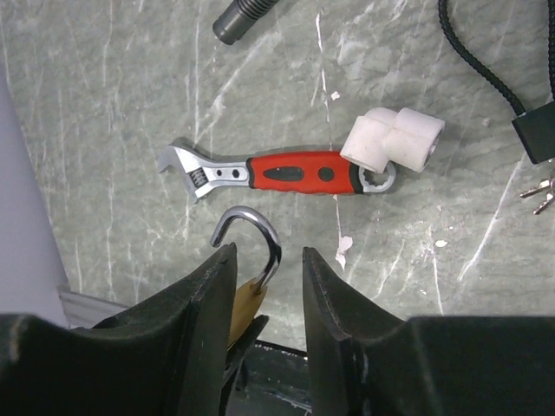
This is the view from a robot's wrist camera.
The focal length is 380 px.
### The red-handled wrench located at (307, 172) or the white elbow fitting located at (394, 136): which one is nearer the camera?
the white elbow fitting

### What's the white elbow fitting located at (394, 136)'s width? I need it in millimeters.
approx. 55 mm

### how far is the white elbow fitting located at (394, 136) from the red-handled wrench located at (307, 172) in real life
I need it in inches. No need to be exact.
approx. 3 in

